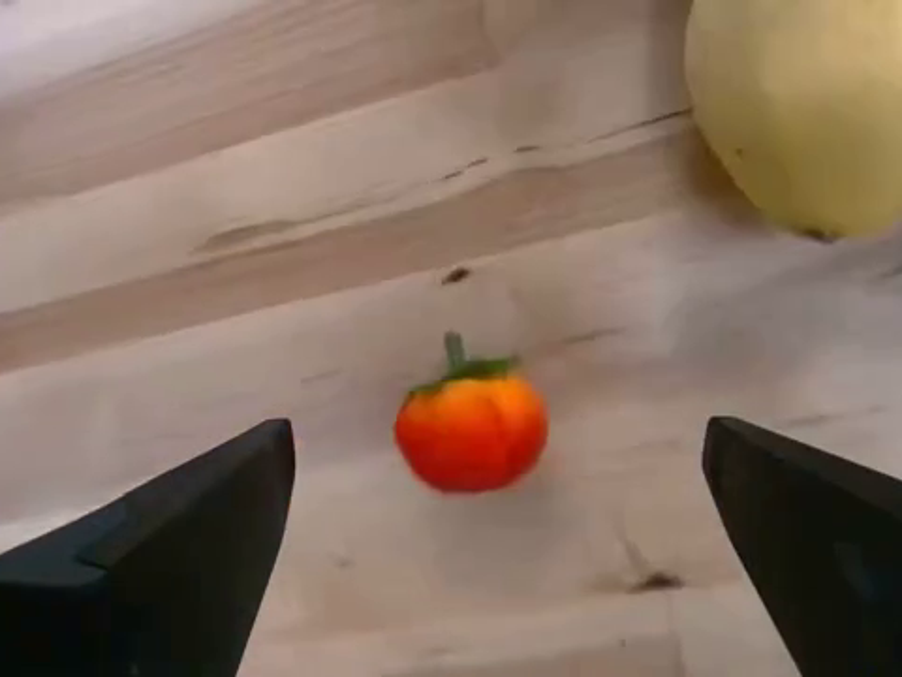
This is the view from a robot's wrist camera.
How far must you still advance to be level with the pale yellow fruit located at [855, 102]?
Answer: 0.5 centimeters
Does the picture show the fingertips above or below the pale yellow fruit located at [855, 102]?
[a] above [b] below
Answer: b
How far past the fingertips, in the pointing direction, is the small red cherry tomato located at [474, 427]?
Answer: 1.9 centimeters
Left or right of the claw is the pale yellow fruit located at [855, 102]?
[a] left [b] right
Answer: b
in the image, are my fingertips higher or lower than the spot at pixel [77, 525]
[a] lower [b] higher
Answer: b
